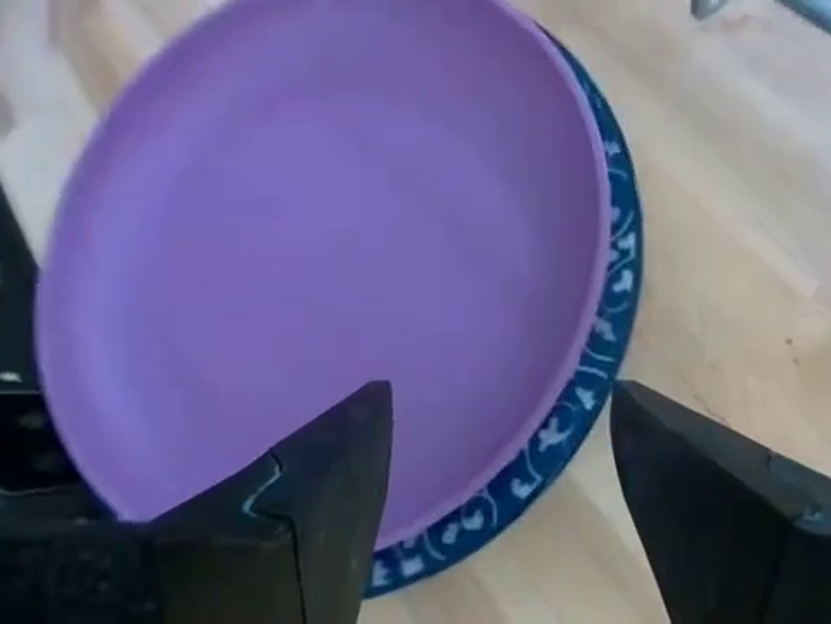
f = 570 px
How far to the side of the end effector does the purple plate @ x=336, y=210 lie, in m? That's 0.058 m to the left.
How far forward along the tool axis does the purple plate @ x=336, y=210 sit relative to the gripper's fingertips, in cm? 10.8 cm or so.
